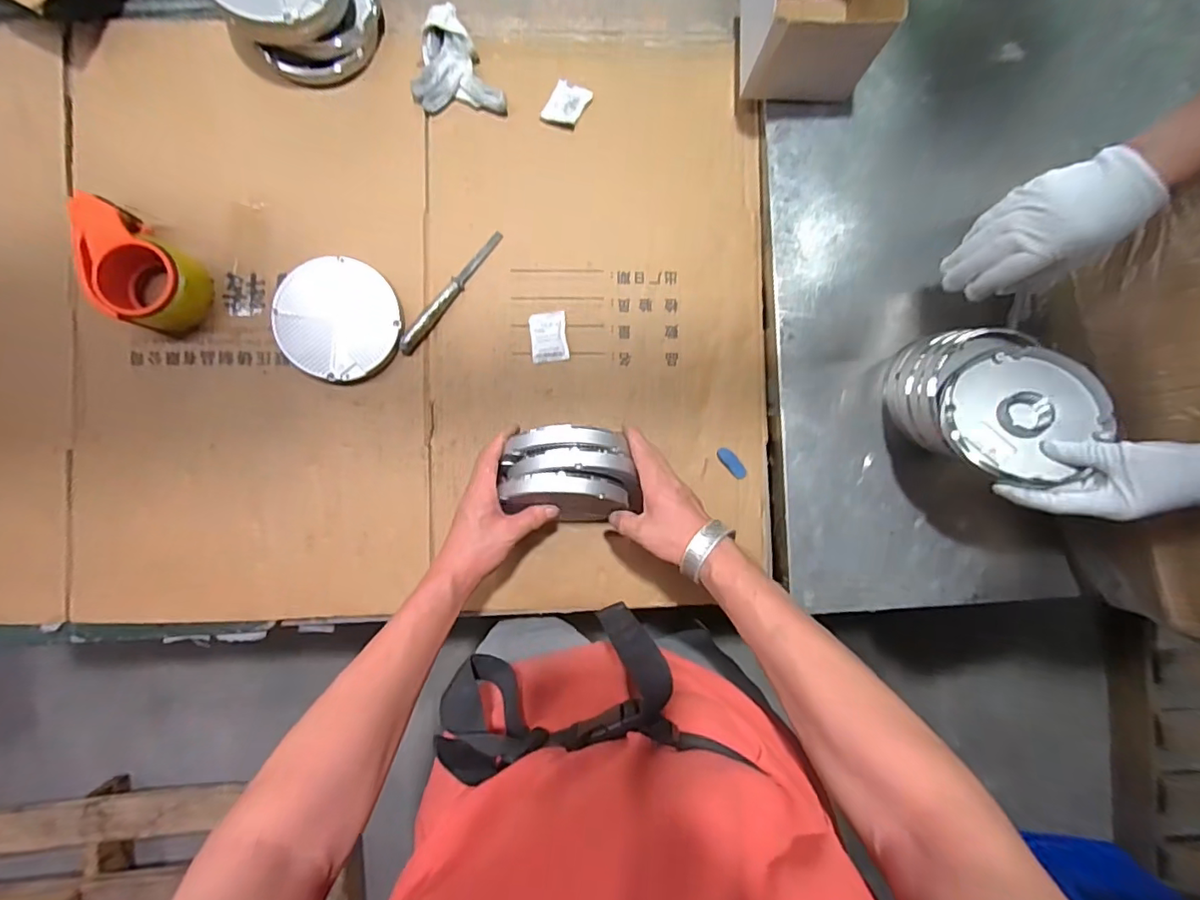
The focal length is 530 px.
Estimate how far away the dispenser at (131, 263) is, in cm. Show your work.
Opposite edges: (67, 204), (211, 310)
Real span across the view ≈ 19.6 cm
Span in the image = √((211 − 67)² + (310 − 204)²) = 179 px
Distance from the camera = focal length × real span / span in the image = 530 × 19.6 / 179 = 58.0 cm
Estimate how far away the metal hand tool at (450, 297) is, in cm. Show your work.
Opposite edges: (500, 232), (400, 352)
Real span across the view ≈ 18.5 cm
Span in the image = √((500 − 400)² + (352 − 232)²) = 156 px
Distance from the camera = focal length × real span / span in the image = 530 × 18.5 / 156 = 62.9 cm
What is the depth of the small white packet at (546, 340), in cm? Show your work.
Opposite edges: (546, 312), (551, 362)
Real span across the view ≈ 6.1 cm
Span in the image = √((551 − 546)² + (362 − 312)²) = 50 px
Distance from the camera = focal length × real span / span in the image = 530 × 6.1 / 50 = 64.7 cm
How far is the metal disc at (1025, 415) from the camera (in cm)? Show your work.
Opposite edges: (939, 421), (1116, 421)
Real span across the view ≈ 17.4 cm
Span in the image = 1116 − 939 = 177 px
Distance from the camera = focal length × real span / span in the image = 530 × 17.4 / 177 = 52.1 cm
